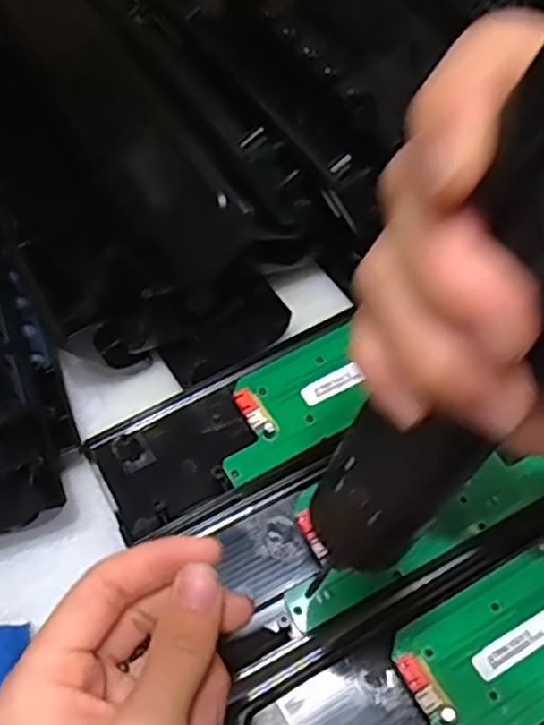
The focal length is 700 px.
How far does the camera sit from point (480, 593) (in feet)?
0.97

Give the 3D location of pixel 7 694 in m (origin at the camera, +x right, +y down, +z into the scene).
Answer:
(-0.082, 0.103, 0.216)

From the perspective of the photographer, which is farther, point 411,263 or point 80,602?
point 80,602

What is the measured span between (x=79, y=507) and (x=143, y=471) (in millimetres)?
34

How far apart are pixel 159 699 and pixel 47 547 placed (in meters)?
0.14

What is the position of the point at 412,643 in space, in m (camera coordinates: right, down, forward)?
(0.057, 0.113, 0.283)

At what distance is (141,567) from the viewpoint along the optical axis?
0.789ft

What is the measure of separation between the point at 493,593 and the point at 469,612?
1.3 cm

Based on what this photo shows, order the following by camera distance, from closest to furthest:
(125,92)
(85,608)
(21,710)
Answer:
(21,710)
(85,608)
(125,92)

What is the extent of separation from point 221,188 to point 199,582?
178 mm

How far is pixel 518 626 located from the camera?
0.29 m

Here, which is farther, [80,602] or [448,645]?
[448,645]

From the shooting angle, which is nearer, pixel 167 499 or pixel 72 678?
pixel 72 678

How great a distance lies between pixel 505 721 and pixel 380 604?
0.209ft

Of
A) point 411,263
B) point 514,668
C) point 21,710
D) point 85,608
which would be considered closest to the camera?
point 411,263

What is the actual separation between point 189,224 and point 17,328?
4.49 inches

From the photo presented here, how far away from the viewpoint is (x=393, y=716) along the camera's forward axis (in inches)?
10.87

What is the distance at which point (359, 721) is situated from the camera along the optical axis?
277 millimetres

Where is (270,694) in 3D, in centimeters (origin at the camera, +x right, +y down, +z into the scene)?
(-0.1, 13.4, 28.3)

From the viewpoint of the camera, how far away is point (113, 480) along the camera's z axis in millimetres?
338

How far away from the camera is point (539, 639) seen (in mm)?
283

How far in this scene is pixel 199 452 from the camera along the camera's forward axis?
0.34m

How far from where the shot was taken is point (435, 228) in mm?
140
